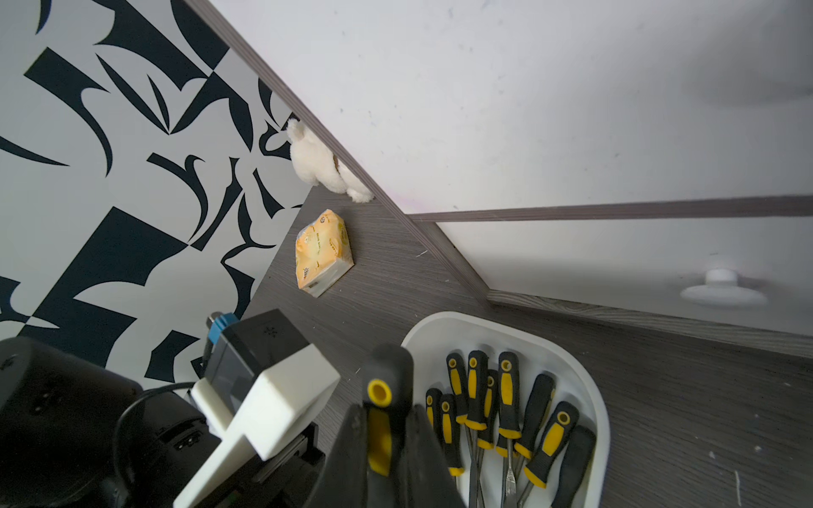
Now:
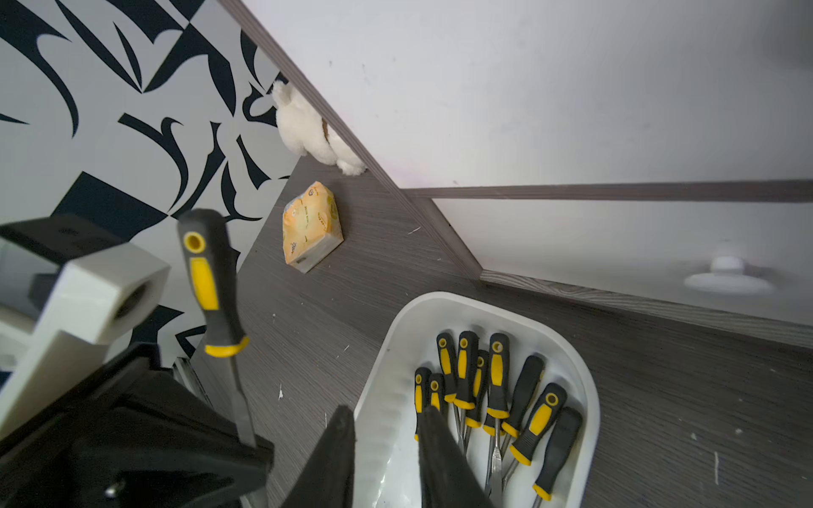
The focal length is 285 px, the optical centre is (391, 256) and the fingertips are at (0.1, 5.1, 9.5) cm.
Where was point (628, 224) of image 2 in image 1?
[621, 241]
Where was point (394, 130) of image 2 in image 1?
[395, 164]
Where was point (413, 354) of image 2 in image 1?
[423, 376]
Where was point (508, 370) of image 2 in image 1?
[518, 389]
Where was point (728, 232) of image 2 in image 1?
[716, 246]
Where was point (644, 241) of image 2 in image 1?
[636, 256]
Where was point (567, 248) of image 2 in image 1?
[566, 266]
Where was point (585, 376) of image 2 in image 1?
[595, 395]
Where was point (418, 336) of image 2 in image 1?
[428, 357]
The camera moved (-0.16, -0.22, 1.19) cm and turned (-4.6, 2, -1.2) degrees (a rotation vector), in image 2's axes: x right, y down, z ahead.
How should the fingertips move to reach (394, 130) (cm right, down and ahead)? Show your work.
In image 1: (395, 164)
Lens distortion: small
Corrected for the turn = (395, 164) rotated by (4.6, -2, 1.2) degrees = (387, 138)
Disparity in y = 138 - 130 = 8 px, too small to triangulate
Estimated depth ~ 13.0 cm
Right of the camera ~ 0.1 cm
Down from the camera ~ -5.4 cm
From the fingertips = (right, down, depth) - fingertips = (0.1, -5.4, 13.0) - (0.1, 5.1, 9.5) = (0.0, -10.5, 3.5) cm
Is that point where the fingertips would close? no
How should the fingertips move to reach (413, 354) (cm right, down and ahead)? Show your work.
In image 1: (423, 376)
Lens distortion: small
Corrected for the turn = (423, 376) rotated by (4.6, -2, 1.2) degrees = (410, 350)
Disparity in y = 350 - 354 = -4 px, too small to triangulate
Estimated depth ~ 28.8 cm
Right of the camera ~ 2.2 cm
Down from the camera ~ 9.3 cm
From the fingertips = (right, down, depth) - fingertips = (2.2, 9.3, 28.8) - (0.1, 5.1, 9.5) = (2.1, 4.2, 19.3) cm
Is that point where the fingertips would close? no
